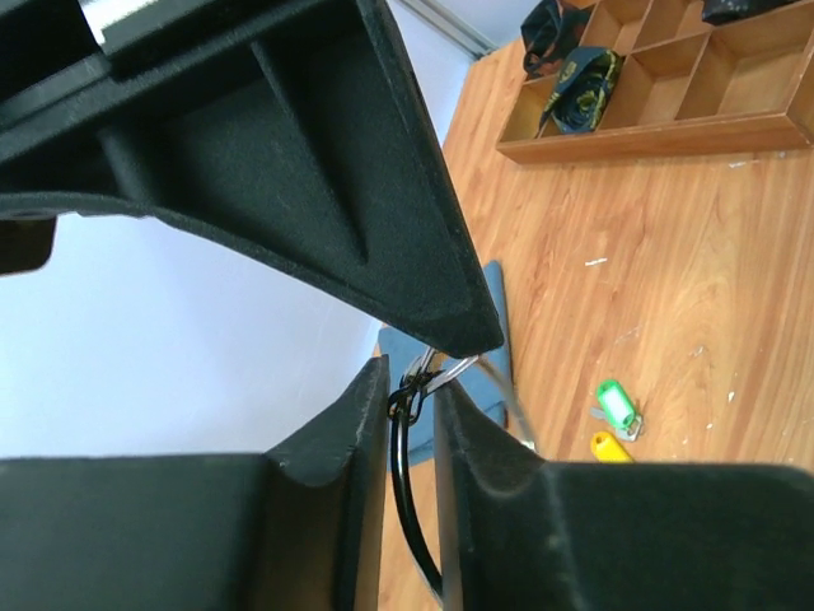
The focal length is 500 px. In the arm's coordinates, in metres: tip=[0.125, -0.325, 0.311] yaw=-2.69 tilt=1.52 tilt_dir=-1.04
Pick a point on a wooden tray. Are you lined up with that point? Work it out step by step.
Wooden tray: pixel (662, 134)
Going straight down, the gripper lands: right of the picture
Error right in the picture ≈ 0.016 m (measured in the arm's xy plane; from this camera angle, the point appears left of the landing spot)
Error up in the picture ≈ 0.306 m
Picture right, in the arm's axes = (cos(yaw), sin(yaw)) = (cos(-2.69), sin(-2.69)) = (-0.900, -0.436)
Picture up, in the arm's axes = (-sin(yaw), cos(yaw)) = (0.436, -0.900)
Move = error right * picture right + error up * picture up = 0.016 * (-0.900, -0.436) + 0.306 * (0.436, -0.900) = (0.119, -0.282) m
Target = tip + move = (0.125, -0.325) + (0.119, -0.282) = (0.244, -0.607) m
Distance to move = sqrt(0.119^2 + (-0.282)^2) = 0.306 m
Lined up (within 0.02 m)? 0.306 >= 0.02, so no
